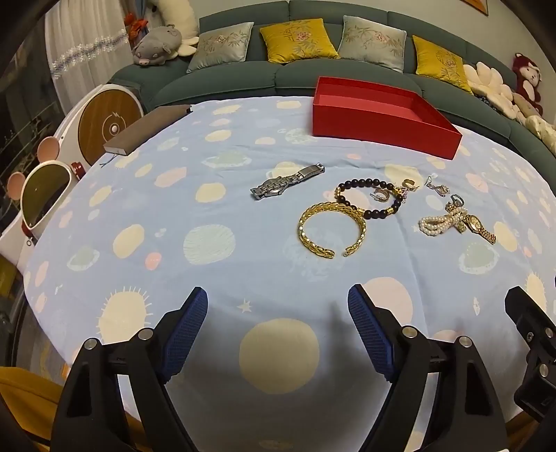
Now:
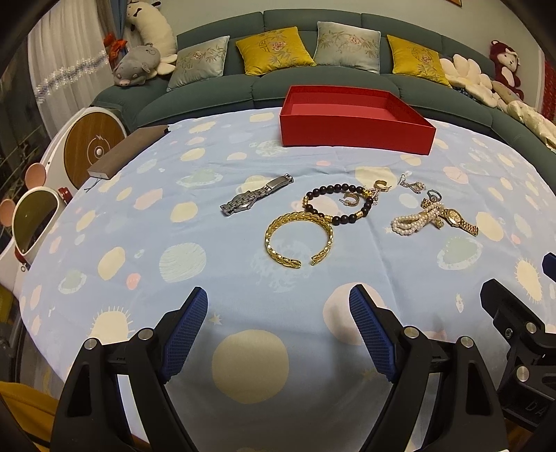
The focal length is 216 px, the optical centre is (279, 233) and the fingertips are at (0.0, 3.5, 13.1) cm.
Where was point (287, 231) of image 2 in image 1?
[320, 220]
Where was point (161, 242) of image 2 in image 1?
[185, 222]
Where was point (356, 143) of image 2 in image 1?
[384, 140]
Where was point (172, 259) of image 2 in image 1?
[198, 240]
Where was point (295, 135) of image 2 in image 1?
[325, 125]
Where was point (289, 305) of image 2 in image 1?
[322, 295]
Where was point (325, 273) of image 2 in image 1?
[357, 265]
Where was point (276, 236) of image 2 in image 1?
[309, 224]
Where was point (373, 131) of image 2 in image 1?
[401, 130]
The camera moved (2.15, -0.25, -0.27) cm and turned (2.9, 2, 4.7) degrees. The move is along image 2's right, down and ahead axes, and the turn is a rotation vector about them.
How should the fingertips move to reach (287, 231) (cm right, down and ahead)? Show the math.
Match in image 1: (320, 220)
Lens distortion: small
Without the rotation = (320, 220) rotated by (-2.9, -2, -4.7) degrees = (311, 228)
Shift in x = 311 - 287 = 24 px
Pixels from centre = 311 - 279 = 32 px
Depth = (focal length × move right - pixels from centre × move ahead) / shift = (216 × 2.15 - 32 × (-0.27)) / 24 = (464.4 - (-8.64)) / 24 = 473.04 / 24 = 19.7 cm
Right of the camera = (x - centre x) × depth / focal length = (287 - 279) × 19.7 / 216 = 0.7 cm
Down from the camera = (y - centre y) × depth / focal length = (231 - 233) × 19.7 / 216 = -0.2 cm
Offset = (right, down, depth) - fingertips = (0.7, -0.2, 19.7) - (0.0, 3.5, 13.1) = (0.7, -3.7, 6.6) cm
Between the fingers? no
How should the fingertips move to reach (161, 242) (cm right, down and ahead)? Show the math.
Match in image 1: (185, 222)
Lens distortion: too large to triangulate
Depth ≈ 19.9 cm
Right of the camera ≈ -12.1 cm
Down from the camera ≈ 0.9 cm
Offset = (right, down, depth) - fingertips = (-12.1, 0.9, 19.9) - (0.0, 3.5, 13.1) = (-12.1, -2.6, 6.8) cm
Between the fingers? no
